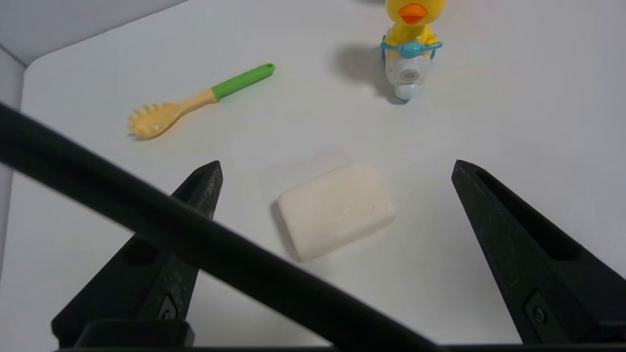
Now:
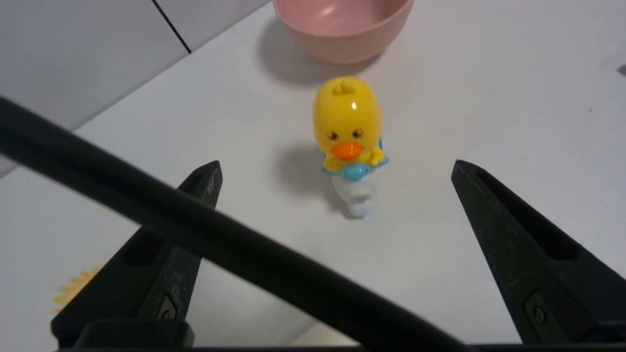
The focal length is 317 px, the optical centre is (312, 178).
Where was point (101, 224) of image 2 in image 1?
[170, 78]
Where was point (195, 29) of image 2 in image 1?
out of view
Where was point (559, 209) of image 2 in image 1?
[589, 125]
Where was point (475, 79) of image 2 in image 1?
[533, 18]
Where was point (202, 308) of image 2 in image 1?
[246, 150]
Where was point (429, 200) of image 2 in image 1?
[468, 101]
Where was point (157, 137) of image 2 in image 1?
[232, 23]
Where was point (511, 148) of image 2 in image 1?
[554, 75]
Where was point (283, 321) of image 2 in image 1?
[316, 170]
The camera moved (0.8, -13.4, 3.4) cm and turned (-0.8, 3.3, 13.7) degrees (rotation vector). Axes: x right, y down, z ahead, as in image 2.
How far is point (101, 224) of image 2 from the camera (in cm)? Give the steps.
In image 1: (170, 78)
Lens distortion: small
Without the rotation = (170, 78) rotated by (0.8, -3.3, -13.7) degrees = (126, 110)
Parallax in y = 110 − 224 = -114 px
Pixels from centre = 110 − 178 = -68 px
Depth = (focal length × move down − pixels from centre × move ahead) / parallax = (317 × (-13.4) − (-68) × 3.4) / (-114) = (-4247.8 − (-231.2)) / (-114) = -4016.6 / (-114) = 35.2 cm
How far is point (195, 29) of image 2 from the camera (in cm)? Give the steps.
In image 1: out of view, so can't triangulate
Depth ≈ 41.3 cm
